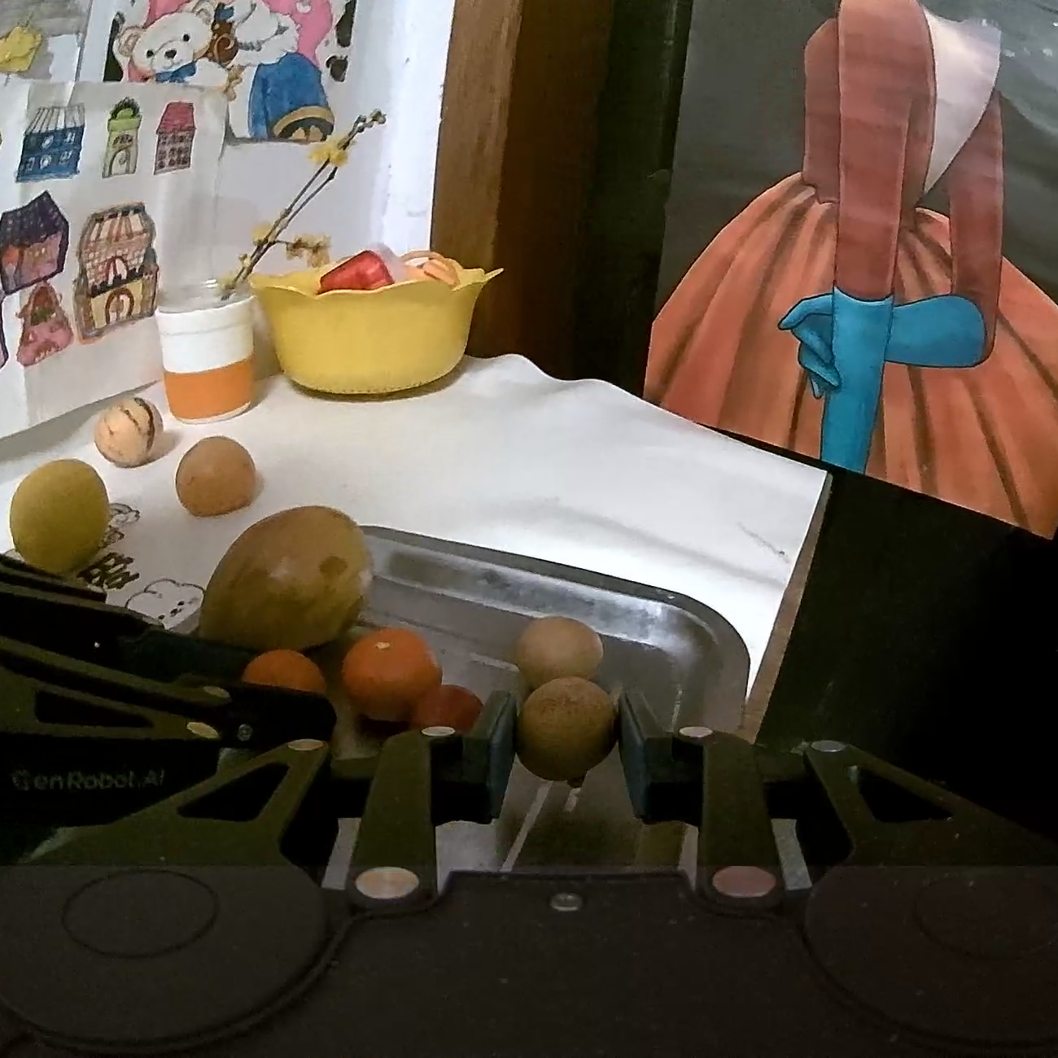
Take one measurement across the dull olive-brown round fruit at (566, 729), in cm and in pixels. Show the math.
Actual span ~ 2.3 cm
Edges: (566, 678), (566, 780)
Apparent span = 780 - 678 = 102 px
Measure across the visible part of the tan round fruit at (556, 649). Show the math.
Actual span ~ 3.0 cm
Edges: (515, 656), (601, 642)
Apparent span = sqrt((601 - 515)**2 + (656 - 642)**2) = 87 px
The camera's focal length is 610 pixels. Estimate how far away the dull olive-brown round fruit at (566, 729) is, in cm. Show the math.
Distance from the camera = focal length * actual span / apparent span = 610 * 2.3 / 102 = 13.8 cm
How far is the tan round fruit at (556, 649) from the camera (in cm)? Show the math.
Distance from the camera = focal length * actual span / apparent span = 610 * 3.0 / 87 = 21.0 cm
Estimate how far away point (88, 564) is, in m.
0.24
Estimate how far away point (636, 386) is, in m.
0.78
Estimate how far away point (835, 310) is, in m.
0.62
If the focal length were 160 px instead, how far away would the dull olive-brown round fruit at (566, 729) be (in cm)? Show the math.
Distance from the camera = focal length * actual span / apparent span = 160 * 2.3 / 102 = 3.6 cm
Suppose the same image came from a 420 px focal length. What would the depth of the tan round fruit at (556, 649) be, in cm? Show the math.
Distance from the camera = focal length * actual span / apparent span = 420 * 3.0 / 87 = 14.5 cm
